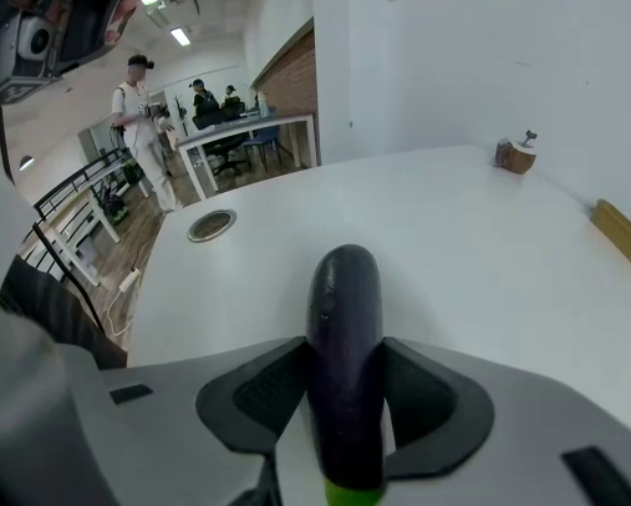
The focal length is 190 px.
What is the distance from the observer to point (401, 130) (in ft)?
2.341

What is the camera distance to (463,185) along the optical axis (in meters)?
0.249

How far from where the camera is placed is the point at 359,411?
0.253 ft

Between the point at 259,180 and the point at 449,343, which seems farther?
the point at 259,180

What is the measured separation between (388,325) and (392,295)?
1.01 inches

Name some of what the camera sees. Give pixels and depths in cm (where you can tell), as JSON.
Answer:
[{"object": "eggplant", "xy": [345, 292], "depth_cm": 10.1}, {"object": "shallow wooden tray", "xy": [622, 232]}, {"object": "round cable grommet", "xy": [212, 224]}]

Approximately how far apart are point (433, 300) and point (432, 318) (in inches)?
0.63

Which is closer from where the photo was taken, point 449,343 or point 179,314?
point 449,343

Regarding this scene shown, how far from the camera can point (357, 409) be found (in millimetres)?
77

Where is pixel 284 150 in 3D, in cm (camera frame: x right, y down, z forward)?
(-63.4, -194.2, 330.5)

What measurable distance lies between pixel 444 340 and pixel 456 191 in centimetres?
24.5

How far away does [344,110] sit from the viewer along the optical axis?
775mm

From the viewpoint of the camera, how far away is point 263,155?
9.388ft

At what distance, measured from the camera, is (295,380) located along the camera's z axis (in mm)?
93

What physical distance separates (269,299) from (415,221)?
177 millimetres

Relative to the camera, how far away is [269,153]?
3409mm

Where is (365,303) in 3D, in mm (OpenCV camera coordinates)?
(27, 28, 100)

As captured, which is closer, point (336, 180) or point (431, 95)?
point (336, 180)
